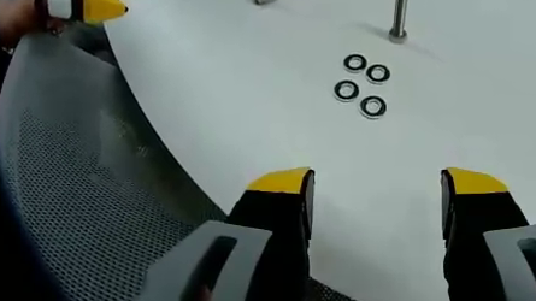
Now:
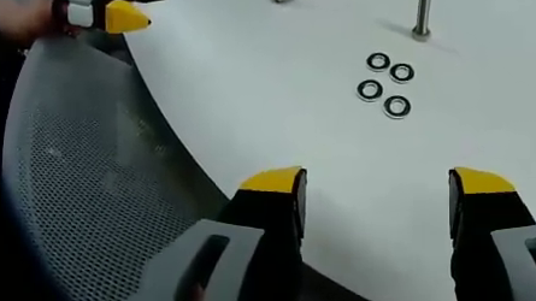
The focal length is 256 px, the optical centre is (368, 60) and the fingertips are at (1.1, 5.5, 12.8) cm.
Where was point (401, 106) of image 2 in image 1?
[377, 106]
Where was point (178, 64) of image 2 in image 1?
[160, 63]
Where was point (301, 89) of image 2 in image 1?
[280, 90]
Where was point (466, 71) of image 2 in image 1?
[443, 73]
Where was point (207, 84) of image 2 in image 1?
[189, 84]
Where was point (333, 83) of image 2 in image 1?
[311, 86]
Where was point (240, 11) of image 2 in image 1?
[221, 12]
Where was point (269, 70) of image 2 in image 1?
[249, 71]
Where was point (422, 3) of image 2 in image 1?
[398, 5]
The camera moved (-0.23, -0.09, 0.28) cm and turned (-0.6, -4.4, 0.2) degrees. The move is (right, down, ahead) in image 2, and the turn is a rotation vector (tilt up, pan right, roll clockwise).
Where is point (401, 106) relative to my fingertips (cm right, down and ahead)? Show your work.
In image 1: (377, 106)
Lens distortion: small
With the camera's turn undone = (377, 106) rotated by (0.6, 4.4, -0.2) degrees = (397, 103)
Parallax in x = 397 - 401 = -4 px, too small to triangulate
Depth by eye ~ 18.4 cm
Right of the camera = (x - centre x) * depth / focal length = (401 - 368) * 18.4 / 256 = 2.4 cm
Down from the camera = (y - centre y) * depth / focal length = (106 - 60) * 18.4 / 256 = 3.3 cm
From the fingertips = (right, down, depth) - fingertips = (2.4, 3.3, 18.4) - (1.1, 5.5, 12.8) = (1.3, -2.2, 5.6) cm
Between the fingers? no
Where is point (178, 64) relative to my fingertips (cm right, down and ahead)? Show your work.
In image 1: (160, 63)
Lens distortion: too large to triangulate
Depth by eye ~ 23.1 cm
Right of the camera ~ -21.5 cm
Down from the camera ~ 0.5 cm
From the fingertips = (right, down, depth) - fingertips = (-21.5, 0.5, 23.1) - (1.1, 5.5, 12.8) = (-22.6, -5.0, 10.3) cm
Between the fingers? no
